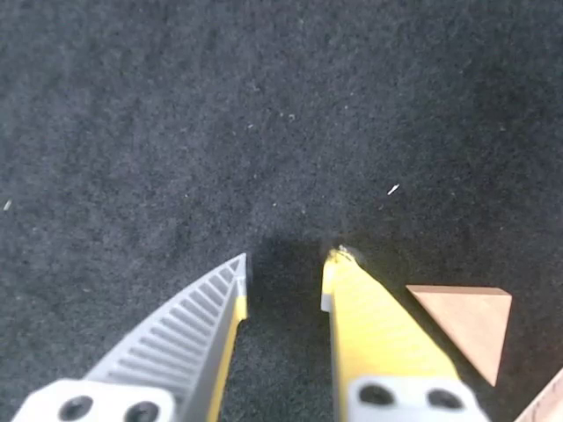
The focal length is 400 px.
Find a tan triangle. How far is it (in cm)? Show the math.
Pixel: (466, 321)
Opposite edges: (448, 337), (503, 290)
Apparent size = √((503 − 448)² + (337 − 290)²) = 72 px
True size ≈ 2.4 cm
Distance = focal length × true size / apparent size = 400 × 2.4 / 72 = 13.3 cm
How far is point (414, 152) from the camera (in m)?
0.127
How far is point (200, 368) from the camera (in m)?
0.082
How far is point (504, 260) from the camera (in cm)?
13.6
